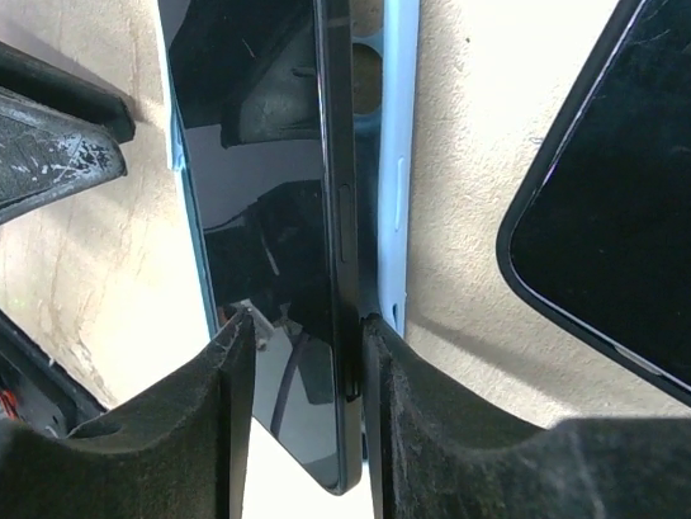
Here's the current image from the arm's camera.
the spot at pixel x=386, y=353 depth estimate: 0.111 meters
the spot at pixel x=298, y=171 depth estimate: 0.130 meters
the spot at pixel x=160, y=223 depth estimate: 0.203 meters
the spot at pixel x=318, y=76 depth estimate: 0.115 meters
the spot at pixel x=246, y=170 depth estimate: 0.144 meters
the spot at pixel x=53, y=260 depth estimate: 0.266 meters
